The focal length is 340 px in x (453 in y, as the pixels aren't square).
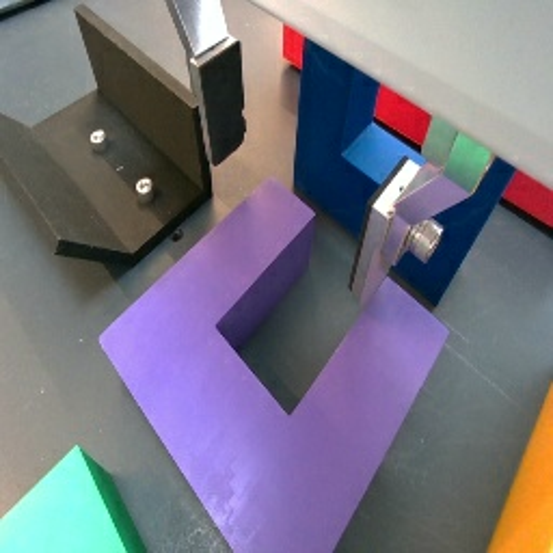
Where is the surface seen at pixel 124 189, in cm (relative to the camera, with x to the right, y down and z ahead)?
(-8.7, -3.9, 20.0)

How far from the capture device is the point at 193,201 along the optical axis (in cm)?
19.8

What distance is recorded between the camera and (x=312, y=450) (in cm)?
11.3

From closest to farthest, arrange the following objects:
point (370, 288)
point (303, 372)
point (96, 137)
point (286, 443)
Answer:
point (286, 443)
point (370, 288)
point (303, 372)
point (96, 137)

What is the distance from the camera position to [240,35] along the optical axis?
300 mm

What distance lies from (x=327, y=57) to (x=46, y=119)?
19.5cm

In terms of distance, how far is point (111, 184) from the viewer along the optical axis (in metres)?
0.201

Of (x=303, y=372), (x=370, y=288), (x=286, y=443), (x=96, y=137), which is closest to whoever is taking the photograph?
(x=286, y=443)

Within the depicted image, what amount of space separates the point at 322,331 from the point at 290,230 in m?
0.042

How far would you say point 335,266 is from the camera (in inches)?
7.32

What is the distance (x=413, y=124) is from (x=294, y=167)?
0.291 ft

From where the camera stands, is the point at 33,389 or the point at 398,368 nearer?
the point at 398,368

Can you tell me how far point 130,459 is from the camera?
0.455ft

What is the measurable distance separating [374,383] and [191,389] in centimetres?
6.7

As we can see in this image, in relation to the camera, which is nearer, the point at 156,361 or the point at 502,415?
the point at 156,361

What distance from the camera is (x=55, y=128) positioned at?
225 mm

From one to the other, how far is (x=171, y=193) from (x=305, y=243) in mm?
86

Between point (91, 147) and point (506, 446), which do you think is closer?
point (506, 446)

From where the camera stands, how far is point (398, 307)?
0.140 m

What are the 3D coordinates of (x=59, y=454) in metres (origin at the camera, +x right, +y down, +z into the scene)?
(-0.088, 0.056, 0.139)

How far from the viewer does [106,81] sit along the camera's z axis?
0.746 ft

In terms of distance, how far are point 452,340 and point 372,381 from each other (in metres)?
0.068

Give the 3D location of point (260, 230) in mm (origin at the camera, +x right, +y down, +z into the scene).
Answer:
(-5, -16, 157)
